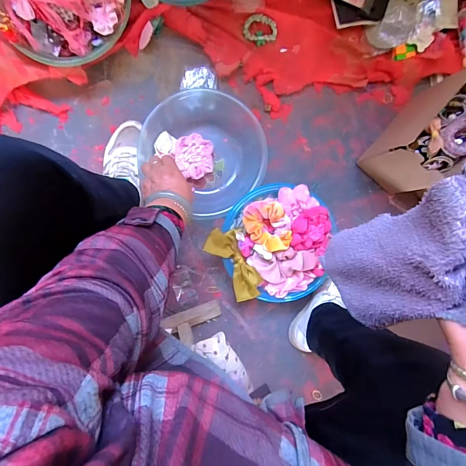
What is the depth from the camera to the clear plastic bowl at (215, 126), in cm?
65.2
